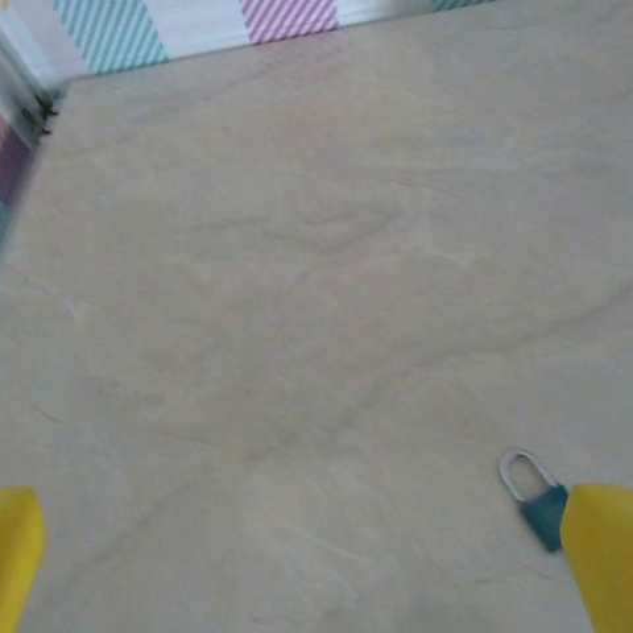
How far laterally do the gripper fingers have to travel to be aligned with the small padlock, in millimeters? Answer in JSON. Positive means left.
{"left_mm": -119}
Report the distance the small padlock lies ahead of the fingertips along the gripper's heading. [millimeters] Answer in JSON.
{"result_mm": 118}
